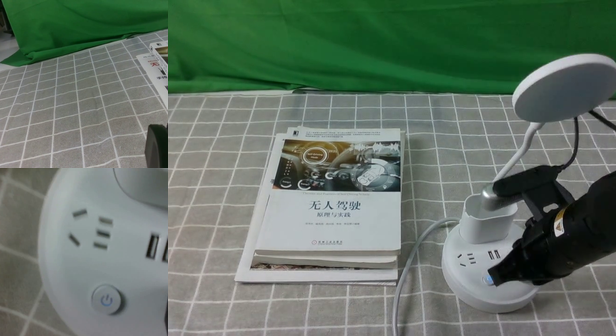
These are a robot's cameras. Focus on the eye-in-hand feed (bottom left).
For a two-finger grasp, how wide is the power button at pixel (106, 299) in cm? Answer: About 1.6 cm.
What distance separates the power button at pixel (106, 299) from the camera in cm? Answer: About 12.7 cm.
